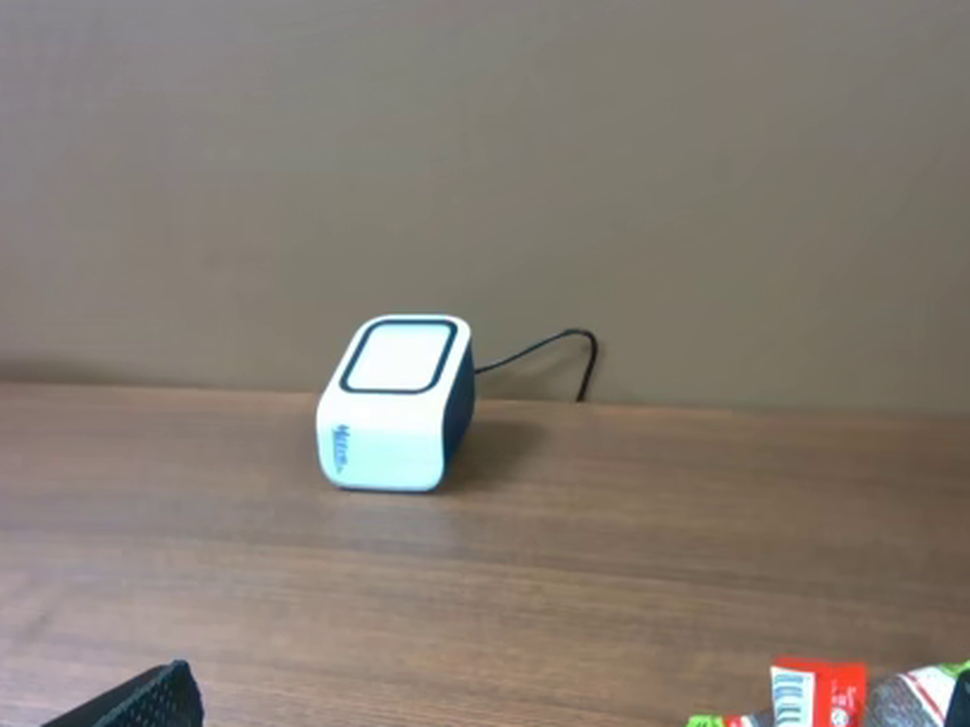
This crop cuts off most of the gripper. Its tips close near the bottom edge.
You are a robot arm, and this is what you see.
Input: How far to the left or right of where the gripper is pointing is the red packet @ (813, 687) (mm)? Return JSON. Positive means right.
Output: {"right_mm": 85}
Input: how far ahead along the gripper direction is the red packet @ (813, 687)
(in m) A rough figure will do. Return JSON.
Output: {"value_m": 0.14}
